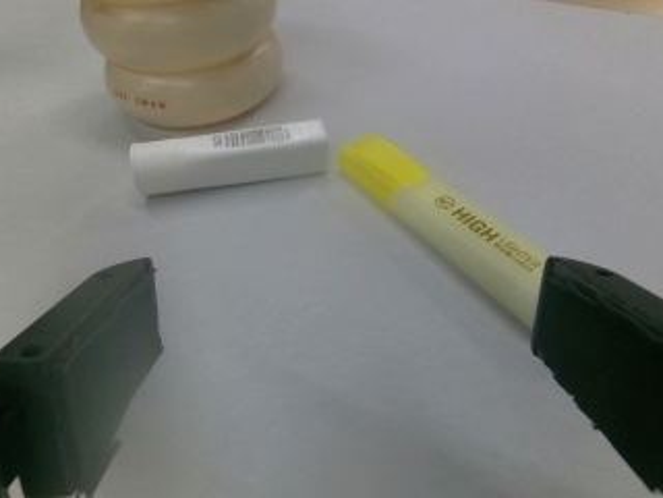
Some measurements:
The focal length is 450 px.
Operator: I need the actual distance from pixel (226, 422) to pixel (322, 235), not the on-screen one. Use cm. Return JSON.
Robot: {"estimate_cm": 8.2}
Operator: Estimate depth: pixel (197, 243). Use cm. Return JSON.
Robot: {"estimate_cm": 18.6}
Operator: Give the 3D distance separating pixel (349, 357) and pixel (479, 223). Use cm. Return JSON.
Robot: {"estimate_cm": 6.9}
